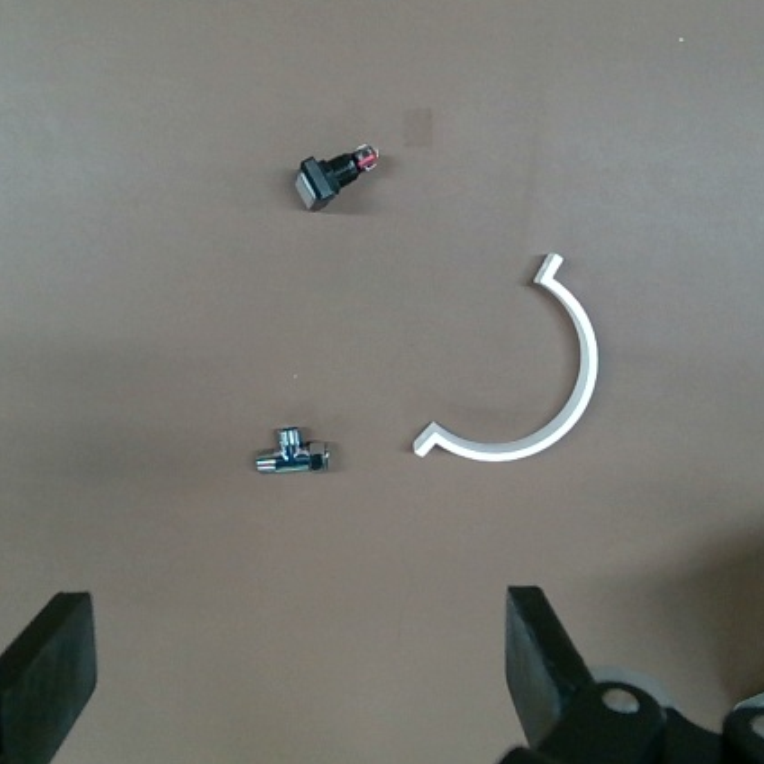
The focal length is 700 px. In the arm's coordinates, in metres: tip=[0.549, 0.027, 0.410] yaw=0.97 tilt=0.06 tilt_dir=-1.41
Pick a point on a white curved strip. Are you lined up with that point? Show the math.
White curved strip: at (541, 440)
Where the gripper would land: (357, 351)
Error right in the picture ~ 0.146 m
Error up in the picture ~ -0.072 m
Picture right, in the arm's axes = (cos(yaw), sin(yaw)) = (cos(0.97), sin(0.97)) = (0.565, 0.825)
Picture up, in the arm's axes = (-sin(yaw), cos(yaw)) = (-0.825, 0.565)
Move = error right * picture right + error up * picture up = 0.146 * (0.565, 0.825) + (-0.072) * (-0.825, 0.565) = (0.142, 0.080) m
Goal = tip + move = (0.549, 0.027) + (0.142, 0.080) = (0.691, 0.107) m
Length of the move = sqrt(0.142**2 + 0.080**2) = 0.163 m
Lined up (within 0.02 m)? 0.163 >= 0.02, so no
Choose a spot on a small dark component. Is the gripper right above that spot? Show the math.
Small dark component: at (319, 179)
Where the gripper would land: (357, 351)
Error right in the picture ~ -0.024 m
Error up in the picture ~ 0.135 m
Picture right, in the arm's axes = (cos(yaw), sin(yaw)) = (cos(0.97), sin(0.97)) = (0.565, 0.825)
Picture up, in the arm's axes = (-sin(yaw), cos(yaw)) = (-0.825, 0.565)
Move = error right * picture right + error up * picture up = -0.024 * (0.565, 0.825) + 0.135 * (-0.825, 0.565) = (-0.125, 0.056) m
Goal = tip + move = (0.549, 0.027) + (-0.125, 0.056) = (0.424, 0.083) m
Length of the move = sqrt((-0.125)**2 + 0.056**2) = 0.137 m
Lined up (within 0.02 m)? 0.137 >= 0.02, so no
